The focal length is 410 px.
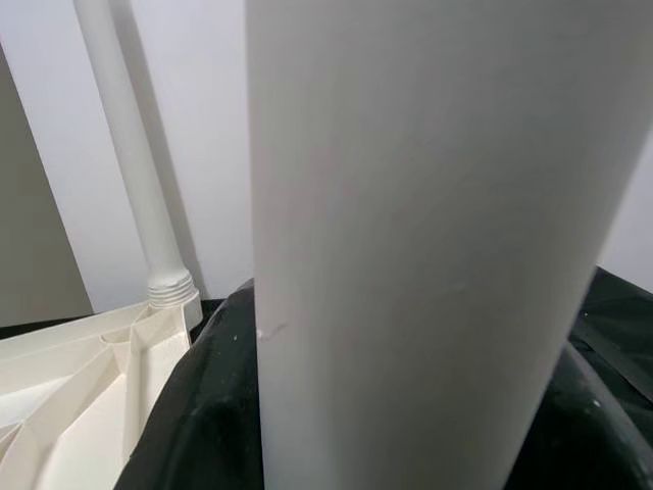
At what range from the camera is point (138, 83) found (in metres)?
0.441

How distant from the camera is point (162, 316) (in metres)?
0.432

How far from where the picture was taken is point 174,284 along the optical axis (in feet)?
1.446

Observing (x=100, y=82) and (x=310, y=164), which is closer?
(x=310, y=164)

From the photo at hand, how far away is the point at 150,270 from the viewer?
0.432 metres

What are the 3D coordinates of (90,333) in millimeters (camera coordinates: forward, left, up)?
(468, 267, -105)

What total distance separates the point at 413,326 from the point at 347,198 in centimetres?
2.0

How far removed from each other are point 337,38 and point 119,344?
17.94 inches

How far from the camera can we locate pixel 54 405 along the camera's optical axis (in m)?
0.367

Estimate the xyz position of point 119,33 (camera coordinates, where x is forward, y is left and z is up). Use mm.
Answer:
(432, 216, 216)

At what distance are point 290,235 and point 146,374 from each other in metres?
0.406

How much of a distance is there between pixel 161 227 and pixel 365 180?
1.372 ft

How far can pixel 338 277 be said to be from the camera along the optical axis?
0.056m

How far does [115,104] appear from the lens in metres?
0.408

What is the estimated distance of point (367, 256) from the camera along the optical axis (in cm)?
5.4

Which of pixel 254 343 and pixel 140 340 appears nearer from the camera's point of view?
pixel 254 343

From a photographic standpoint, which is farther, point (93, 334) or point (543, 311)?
point (93, 334)

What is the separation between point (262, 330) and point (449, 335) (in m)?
0.027

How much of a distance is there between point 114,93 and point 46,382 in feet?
0.920

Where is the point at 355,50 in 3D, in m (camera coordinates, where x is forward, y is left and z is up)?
(0.047, -0.003, 0.022)

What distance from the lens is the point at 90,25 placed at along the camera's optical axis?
0.399 metres
